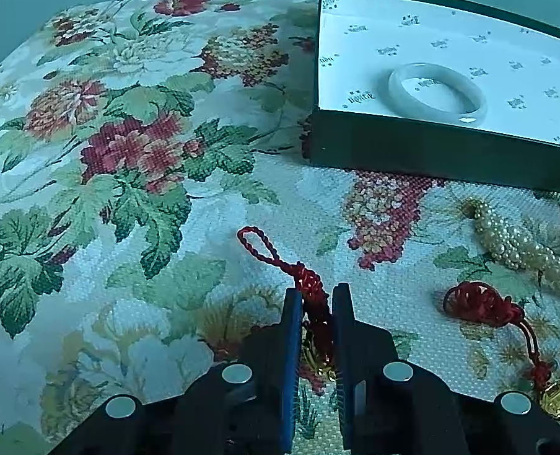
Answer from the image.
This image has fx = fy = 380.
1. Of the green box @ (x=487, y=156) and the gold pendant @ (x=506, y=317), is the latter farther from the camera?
No
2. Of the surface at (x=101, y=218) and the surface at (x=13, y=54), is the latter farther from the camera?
Yes
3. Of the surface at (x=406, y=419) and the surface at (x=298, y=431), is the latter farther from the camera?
Yes
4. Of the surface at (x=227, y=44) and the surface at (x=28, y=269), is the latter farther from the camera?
No
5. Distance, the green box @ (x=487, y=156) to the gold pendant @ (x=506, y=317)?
~3.2 inches
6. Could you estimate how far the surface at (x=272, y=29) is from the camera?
~11.3 inches
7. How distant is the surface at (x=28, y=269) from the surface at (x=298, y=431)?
~5.5 inches
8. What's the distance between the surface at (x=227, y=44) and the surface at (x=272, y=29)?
~1.8 inches
